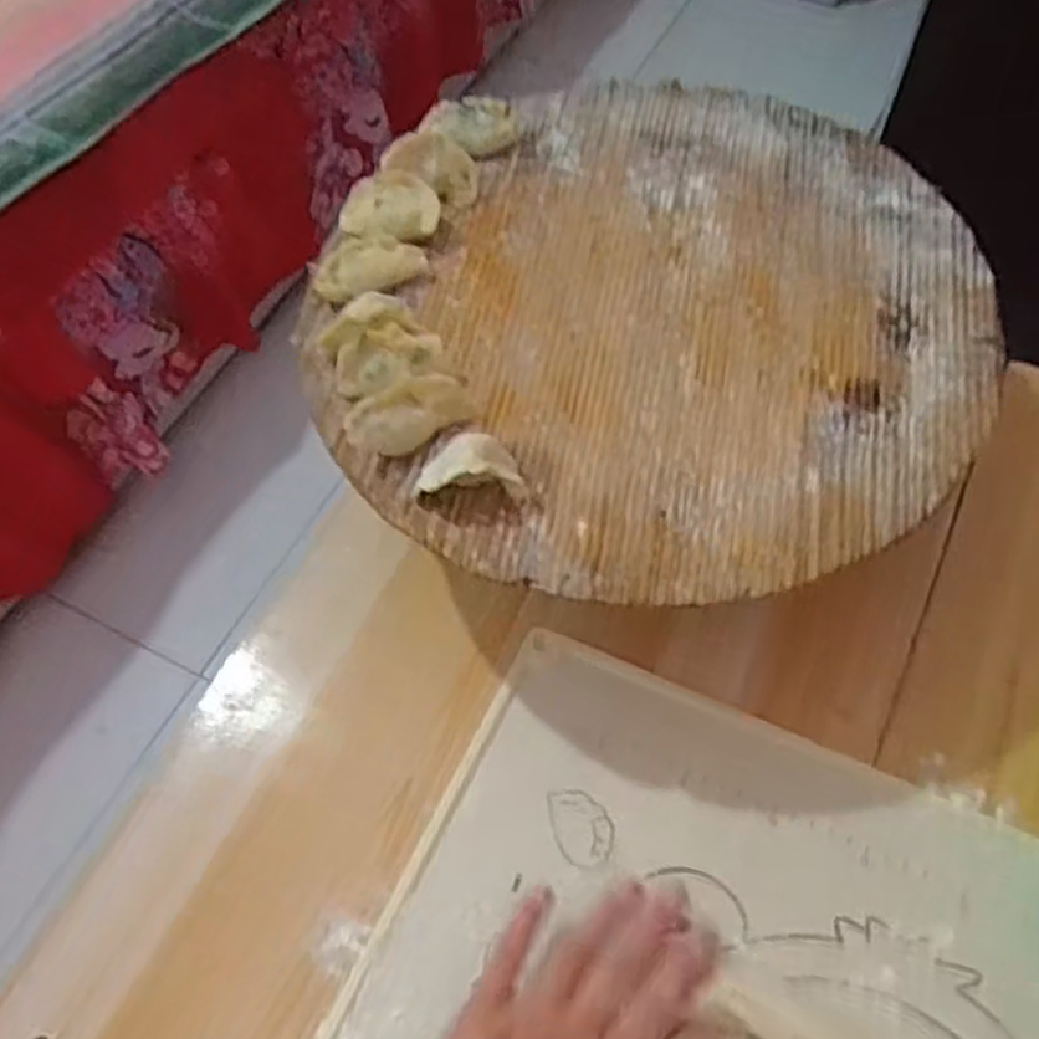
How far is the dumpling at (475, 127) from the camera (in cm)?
56.8
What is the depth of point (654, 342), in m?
0.484
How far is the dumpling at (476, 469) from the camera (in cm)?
44.0
